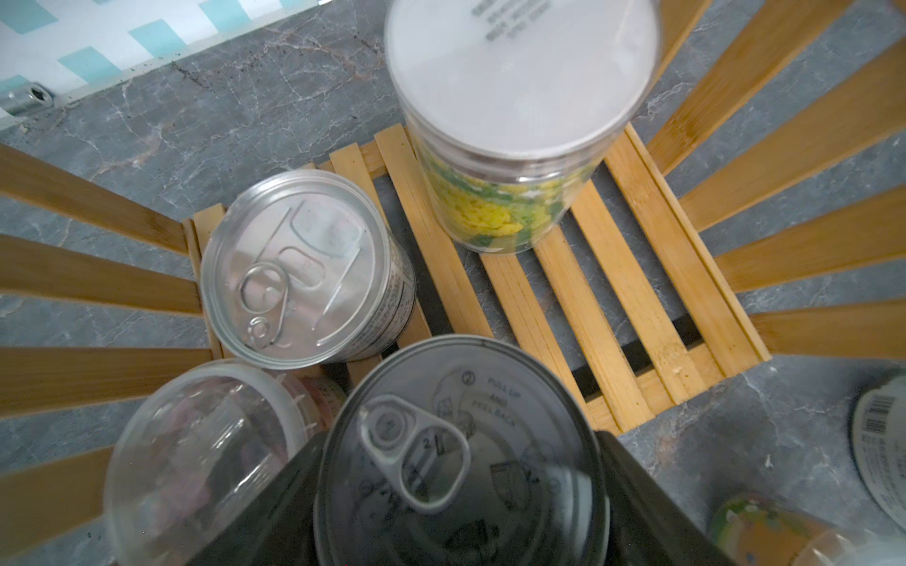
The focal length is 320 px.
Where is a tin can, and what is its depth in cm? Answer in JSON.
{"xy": [306, 268], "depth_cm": 12.7}
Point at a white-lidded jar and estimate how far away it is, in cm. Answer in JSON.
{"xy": [524, 79], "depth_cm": 9.4}
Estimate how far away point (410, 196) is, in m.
0.196
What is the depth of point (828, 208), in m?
0.204
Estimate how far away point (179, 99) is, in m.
0.242
